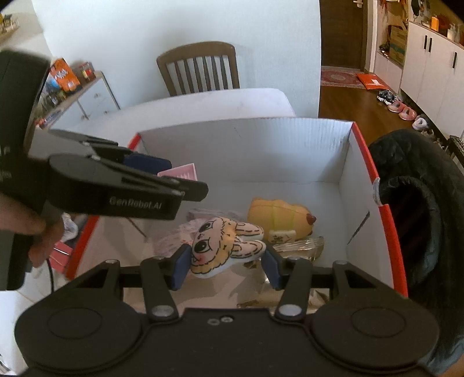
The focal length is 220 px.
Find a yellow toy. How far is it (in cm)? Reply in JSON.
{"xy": [286, 223], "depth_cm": 22.1}
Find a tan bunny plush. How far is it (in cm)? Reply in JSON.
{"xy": [224, 242], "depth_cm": 12.8}
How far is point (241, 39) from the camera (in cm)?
90.0
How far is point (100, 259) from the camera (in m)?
0.196
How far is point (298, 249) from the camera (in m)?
0.215
